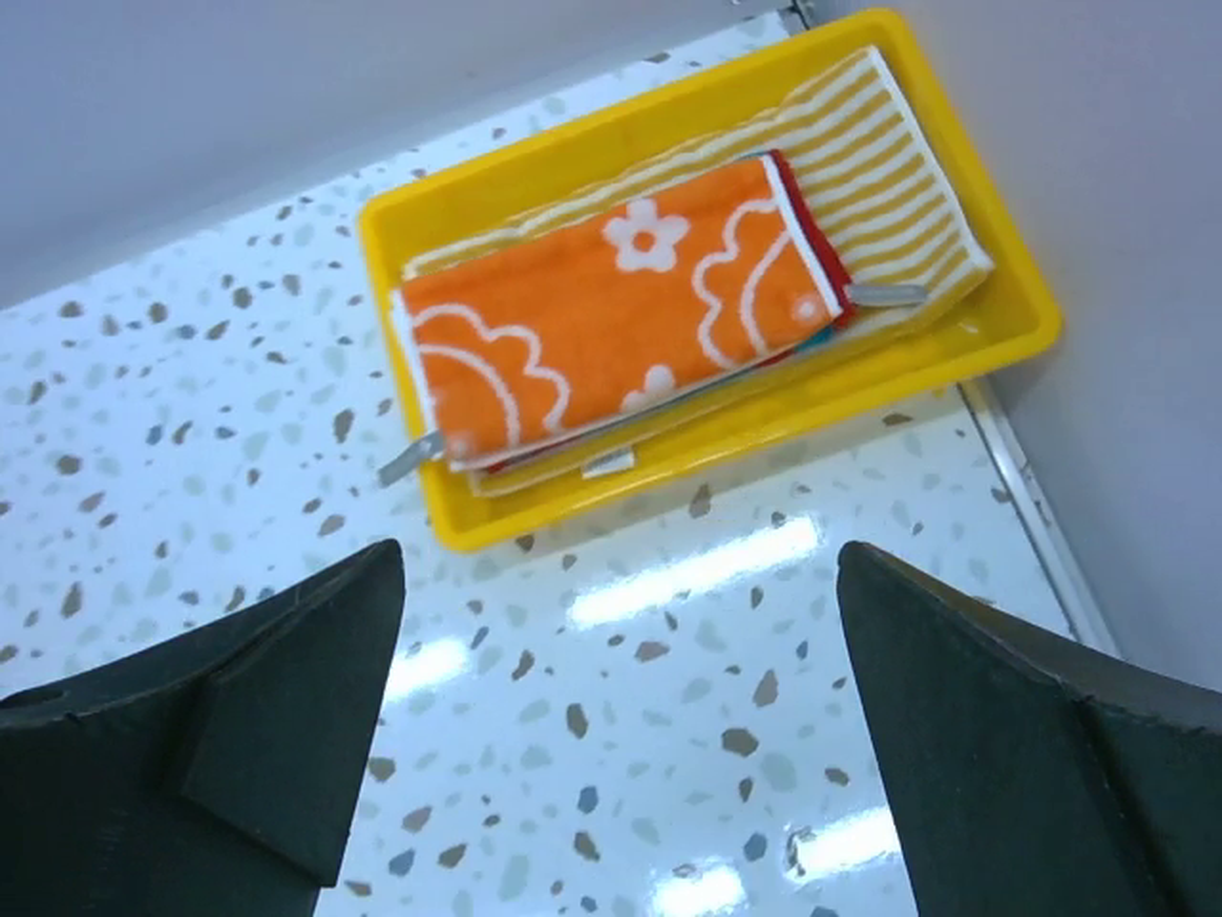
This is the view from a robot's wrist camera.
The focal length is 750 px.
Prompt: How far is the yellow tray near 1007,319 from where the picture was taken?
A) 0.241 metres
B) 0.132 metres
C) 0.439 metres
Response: C

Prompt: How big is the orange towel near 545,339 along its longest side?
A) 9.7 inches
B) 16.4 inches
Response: A

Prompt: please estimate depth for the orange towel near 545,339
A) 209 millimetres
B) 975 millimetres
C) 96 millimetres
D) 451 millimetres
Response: D

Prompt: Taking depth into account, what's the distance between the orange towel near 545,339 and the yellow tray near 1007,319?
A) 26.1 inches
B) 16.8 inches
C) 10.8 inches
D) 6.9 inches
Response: C

